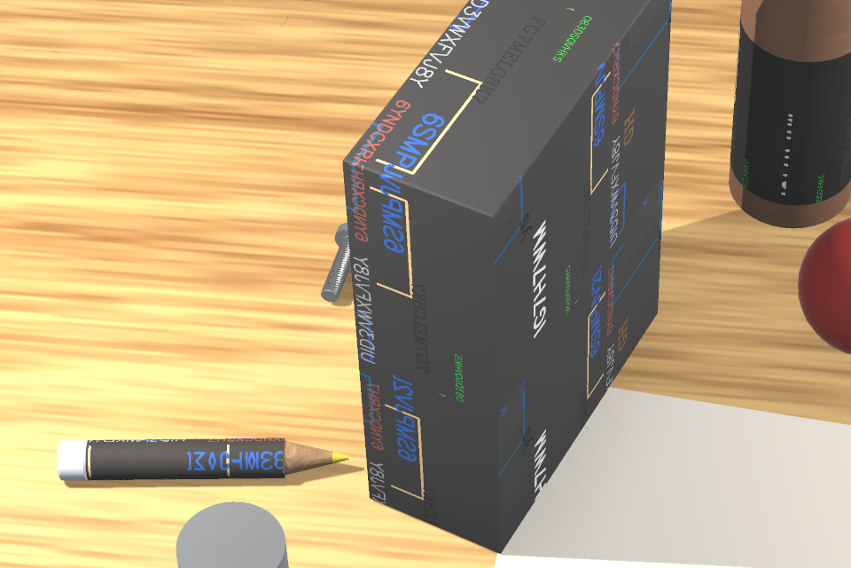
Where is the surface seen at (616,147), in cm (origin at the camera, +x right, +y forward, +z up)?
(7.4, 105.6, 5.3)

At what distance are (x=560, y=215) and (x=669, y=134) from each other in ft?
0.83

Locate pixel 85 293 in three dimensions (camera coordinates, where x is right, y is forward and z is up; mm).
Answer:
(-151, 1211, -4)

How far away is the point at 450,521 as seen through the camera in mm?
1108

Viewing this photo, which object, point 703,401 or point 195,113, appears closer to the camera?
point 703,401

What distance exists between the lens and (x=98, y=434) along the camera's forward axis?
1157 mm

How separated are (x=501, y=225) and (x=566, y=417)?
0.17m

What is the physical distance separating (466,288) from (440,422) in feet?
0.28

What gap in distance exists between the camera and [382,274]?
39.95 inches

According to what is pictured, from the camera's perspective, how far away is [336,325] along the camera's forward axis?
1194 mm

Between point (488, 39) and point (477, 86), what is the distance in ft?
0.08

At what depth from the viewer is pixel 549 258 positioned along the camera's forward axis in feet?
3.38

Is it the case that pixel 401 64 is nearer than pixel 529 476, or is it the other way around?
pixel 529 476

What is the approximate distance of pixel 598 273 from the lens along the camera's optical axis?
1093mm

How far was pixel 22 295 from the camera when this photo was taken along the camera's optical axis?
1.21 m

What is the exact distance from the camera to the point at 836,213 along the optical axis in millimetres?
1226

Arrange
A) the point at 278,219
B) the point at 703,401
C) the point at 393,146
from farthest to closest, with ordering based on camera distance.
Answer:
the point at 278,219, the point at 703,401, the point at 393,146
